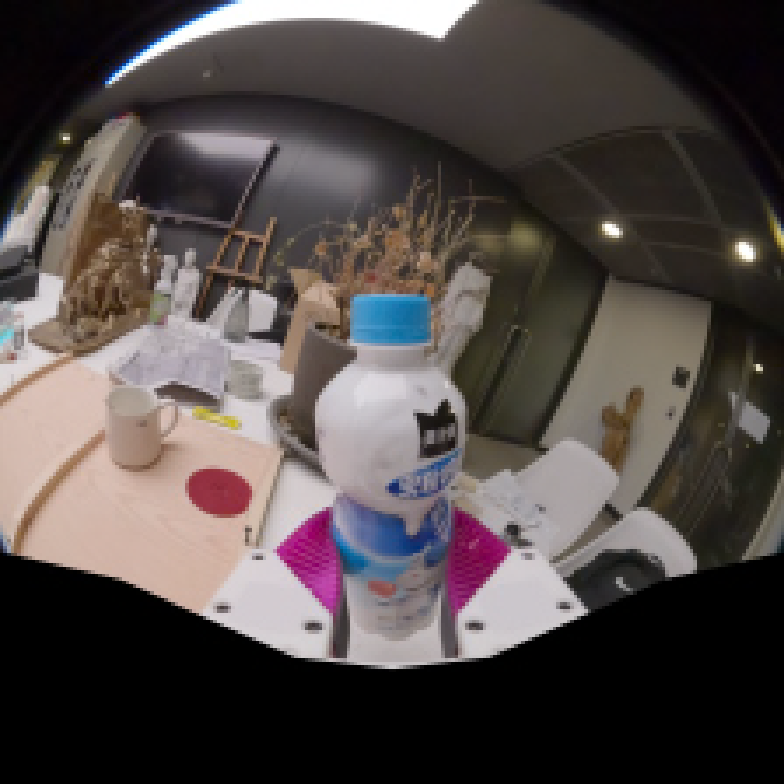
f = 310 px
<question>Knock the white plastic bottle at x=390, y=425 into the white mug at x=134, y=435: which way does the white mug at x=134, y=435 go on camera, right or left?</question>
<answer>left</answer>
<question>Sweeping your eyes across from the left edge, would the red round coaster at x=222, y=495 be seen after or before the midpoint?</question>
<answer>before</answer>
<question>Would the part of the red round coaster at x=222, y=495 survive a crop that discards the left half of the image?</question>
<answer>no</answer>
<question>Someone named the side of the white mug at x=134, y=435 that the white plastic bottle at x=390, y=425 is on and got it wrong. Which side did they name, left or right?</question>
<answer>left</answer>
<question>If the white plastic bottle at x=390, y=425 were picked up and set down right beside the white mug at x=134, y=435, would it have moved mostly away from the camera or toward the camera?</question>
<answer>away from the camera</answer>
